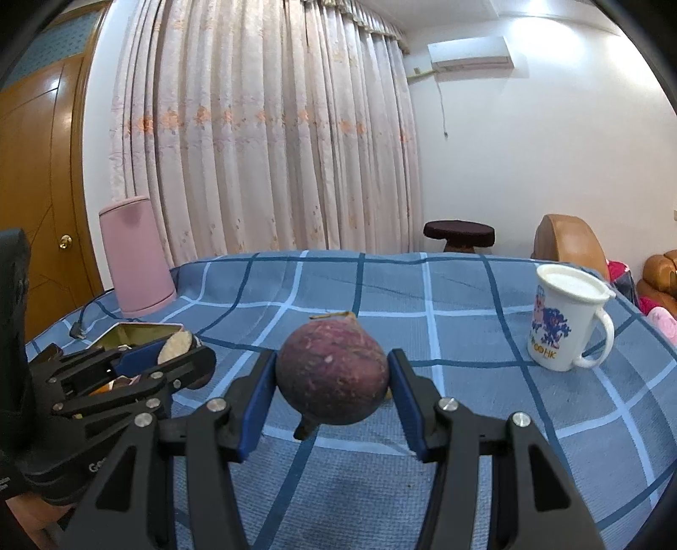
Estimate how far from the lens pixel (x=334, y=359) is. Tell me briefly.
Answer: It's roughly 9.3 cm from the lens.
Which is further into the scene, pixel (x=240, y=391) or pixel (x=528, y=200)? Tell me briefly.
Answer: That's pixel (x=528, y=200).
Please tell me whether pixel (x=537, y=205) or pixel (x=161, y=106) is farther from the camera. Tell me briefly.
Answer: The more distant is pixel (x=537, y=205).
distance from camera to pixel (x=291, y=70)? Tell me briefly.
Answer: Somewhere near 110.0 cm.
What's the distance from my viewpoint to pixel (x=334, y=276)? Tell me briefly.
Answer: Looks like 41.4 cm.
